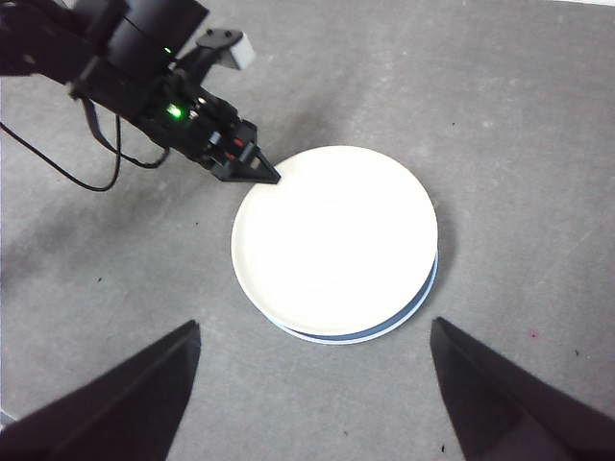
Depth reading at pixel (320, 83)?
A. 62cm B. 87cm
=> A
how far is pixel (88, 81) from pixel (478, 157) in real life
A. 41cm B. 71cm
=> A
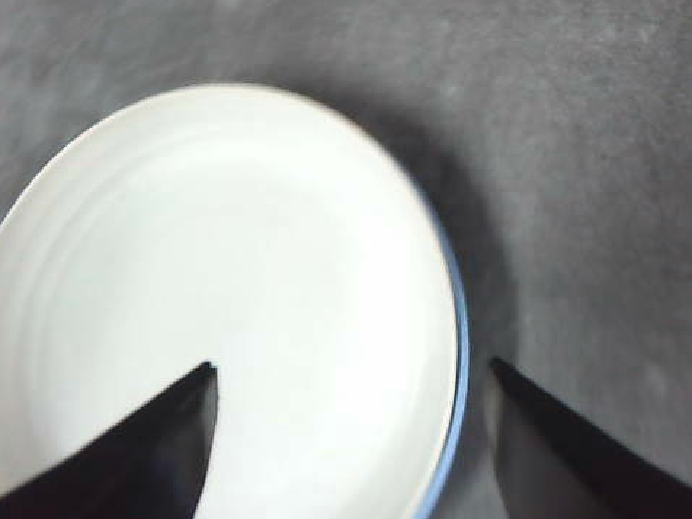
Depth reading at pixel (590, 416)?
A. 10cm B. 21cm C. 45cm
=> B
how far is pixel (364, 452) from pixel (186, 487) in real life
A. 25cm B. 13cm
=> B
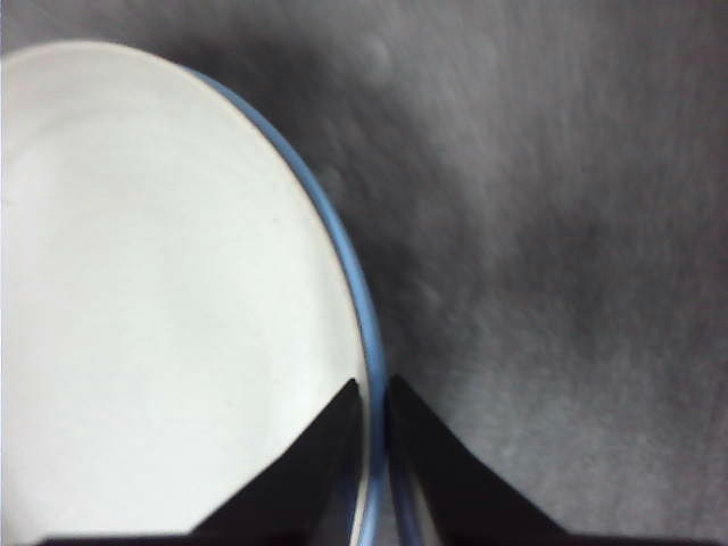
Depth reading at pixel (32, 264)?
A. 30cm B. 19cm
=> B
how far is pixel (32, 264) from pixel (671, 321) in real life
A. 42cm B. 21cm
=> B
